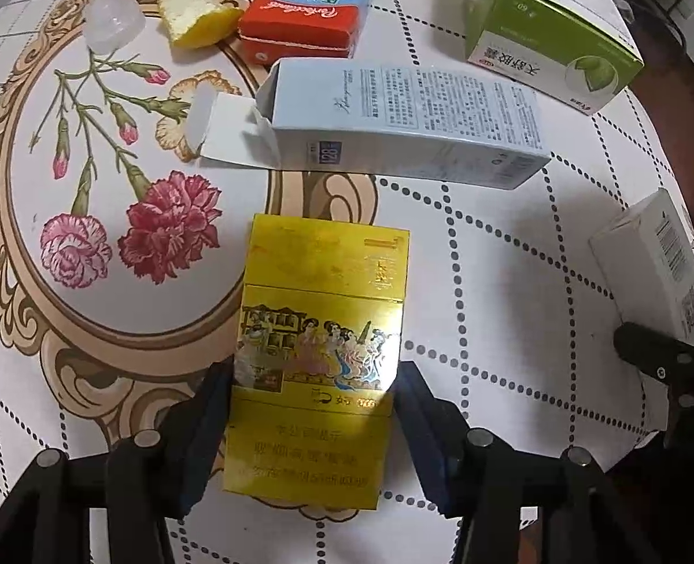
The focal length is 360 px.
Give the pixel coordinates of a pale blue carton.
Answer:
(407, 123)

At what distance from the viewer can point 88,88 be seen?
0.133 m

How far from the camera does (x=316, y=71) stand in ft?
0.358

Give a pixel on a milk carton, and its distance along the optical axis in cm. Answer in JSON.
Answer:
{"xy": [309, 1], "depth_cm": 11.5}

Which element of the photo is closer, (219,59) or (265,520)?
(265,520)

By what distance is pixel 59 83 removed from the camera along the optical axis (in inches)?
5.25

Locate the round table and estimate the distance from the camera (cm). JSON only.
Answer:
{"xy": [510, 288], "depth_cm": 13.0}

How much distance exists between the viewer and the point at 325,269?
102 mm

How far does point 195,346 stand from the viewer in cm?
11.8

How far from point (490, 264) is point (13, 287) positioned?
0.709 feet

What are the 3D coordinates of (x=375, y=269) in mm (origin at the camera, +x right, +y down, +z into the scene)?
(8, -4, 104)

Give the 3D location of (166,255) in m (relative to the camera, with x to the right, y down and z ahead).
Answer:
(-0.068, -0.010, 0.123)

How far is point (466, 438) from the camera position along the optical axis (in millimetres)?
71

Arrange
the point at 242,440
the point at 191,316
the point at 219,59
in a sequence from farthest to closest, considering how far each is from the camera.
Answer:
1. the point at 219,59
2. the point at 191,316
3. the point at 242,440

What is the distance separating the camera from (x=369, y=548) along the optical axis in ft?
0.356

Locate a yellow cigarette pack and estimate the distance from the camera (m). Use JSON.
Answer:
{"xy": [318, 352], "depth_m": 0.099}

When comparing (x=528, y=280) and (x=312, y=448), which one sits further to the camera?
(x=528, y=280)

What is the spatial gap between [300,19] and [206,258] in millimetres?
104

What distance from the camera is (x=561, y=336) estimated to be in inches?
5.04

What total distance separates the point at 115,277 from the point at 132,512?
0.104m

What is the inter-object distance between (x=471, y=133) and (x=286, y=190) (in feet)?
0.234
